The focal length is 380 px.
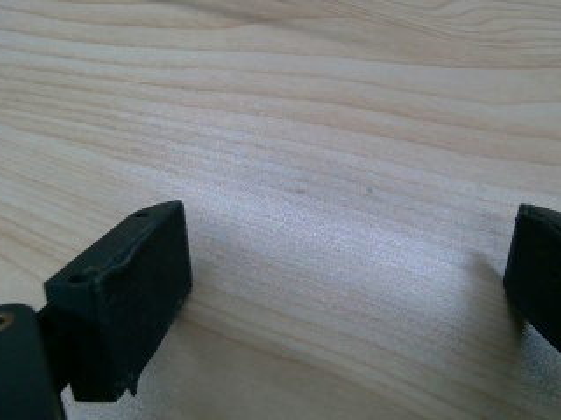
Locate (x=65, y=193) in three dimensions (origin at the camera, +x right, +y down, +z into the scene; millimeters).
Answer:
(-63, -5, 119)

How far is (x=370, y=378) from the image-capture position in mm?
89

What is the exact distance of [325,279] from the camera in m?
0.100

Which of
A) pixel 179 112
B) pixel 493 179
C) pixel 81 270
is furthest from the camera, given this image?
pixel 179 112

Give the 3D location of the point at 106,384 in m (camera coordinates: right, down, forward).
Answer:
(-0.028, 0.029, 0.065)

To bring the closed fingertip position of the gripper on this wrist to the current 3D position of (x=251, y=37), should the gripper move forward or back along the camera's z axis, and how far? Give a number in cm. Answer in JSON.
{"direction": "forward", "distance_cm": 3.2}

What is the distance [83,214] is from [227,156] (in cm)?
4.4

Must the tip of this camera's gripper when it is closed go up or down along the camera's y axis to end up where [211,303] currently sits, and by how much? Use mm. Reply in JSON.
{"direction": "down", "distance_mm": 18}

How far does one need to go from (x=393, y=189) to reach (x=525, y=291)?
45 millimetres

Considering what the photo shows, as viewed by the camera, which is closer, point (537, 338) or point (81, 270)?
point (81, 270)

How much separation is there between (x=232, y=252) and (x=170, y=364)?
3.1cm

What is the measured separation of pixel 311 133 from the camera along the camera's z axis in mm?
122

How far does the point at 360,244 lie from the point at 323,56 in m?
0.073

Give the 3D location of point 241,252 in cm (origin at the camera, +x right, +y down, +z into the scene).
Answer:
(-1.0, 1.2, 10.6)

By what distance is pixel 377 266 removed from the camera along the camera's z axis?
101 mm

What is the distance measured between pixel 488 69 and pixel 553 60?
25 mm

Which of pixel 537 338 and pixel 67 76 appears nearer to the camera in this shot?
pixel 537 338

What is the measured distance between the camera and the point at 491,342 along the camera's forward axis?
0.293ft

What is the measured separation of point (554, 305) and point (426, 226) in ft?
0.129

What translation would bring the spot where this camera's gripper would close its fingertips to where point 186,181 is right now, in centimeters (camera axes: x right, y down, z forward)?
(-4.7, -1.5, 0.6)

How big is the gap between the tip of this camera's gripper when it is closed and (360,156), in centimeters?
2.4

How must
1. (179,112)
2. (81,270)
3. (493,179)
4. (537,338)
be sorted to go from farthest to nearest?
(179,112)
(493,179)
(537,338)
(81,270)

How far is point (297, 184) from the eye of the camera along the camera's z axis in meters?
0.114

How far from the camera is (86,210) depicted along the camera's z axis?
11.6 centimetres

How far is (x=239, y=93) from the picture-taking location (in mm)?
131

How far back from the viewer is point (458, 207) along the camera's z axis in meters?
0.106

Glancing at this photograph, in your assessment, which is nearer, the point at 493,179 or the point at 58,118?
the point at 493,179
